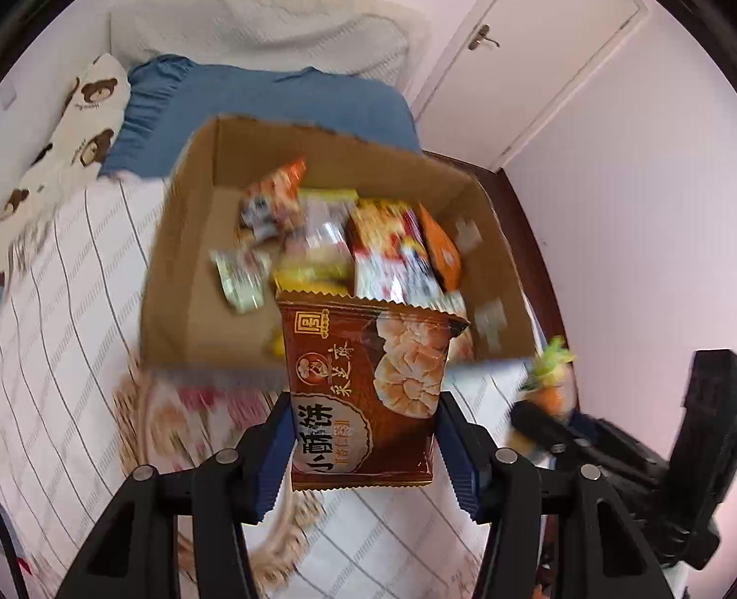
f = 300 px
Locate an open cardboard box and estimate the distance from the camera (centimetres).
(191, 290), 25.8 cm
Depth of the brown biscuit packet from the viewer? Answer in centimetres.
10.8 cm
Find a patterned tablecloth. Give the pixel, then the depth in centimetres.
(392, 549), 24.5 cm
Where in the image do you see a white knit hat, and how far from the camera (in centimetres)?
I can't find the white knit hat in this picture.
